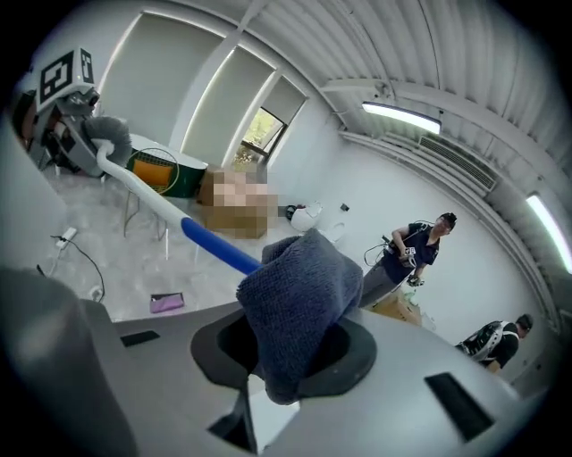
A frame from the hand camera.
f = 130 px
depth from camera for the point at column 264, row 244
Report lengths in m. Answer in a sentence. The point at column 264, row 244 appears at a camera distance of 1.99 m.
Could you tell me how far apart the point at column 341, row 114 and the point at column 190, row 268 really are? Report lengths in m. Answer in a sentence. The distance from the point at column 341, row 114 to the point at column 190, row 268 is 3.65 m.
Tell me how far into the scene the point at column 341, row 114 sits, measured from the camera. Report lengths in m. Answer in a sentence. Along the camera's viewing axis, the point at column 341, row 114 is 2.24 m out.
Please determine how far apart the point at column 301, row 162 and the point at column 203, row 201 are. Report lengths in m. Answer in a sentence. The 3D distance between the point at column 301, row 162 and the point at column 203, row 201 comes to 2.18 m.
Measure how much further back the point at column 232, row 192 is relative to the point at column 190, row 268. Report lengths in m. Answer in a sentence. The depth gap between the point at column 190, row 268 and the farther point at column 232, row 192 is 0.65 m.
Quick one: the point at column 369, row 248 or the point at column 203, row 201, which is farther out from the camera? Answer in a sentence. Comparing how far the point at column 203, row 201 and the point at column 369, row 248 are from the camera, the farther is the point at column 369, row 248.
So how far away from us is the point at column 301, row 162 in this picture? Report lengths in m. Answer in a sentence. The point at column 301, row 162 sits 2.85 m from the camera.
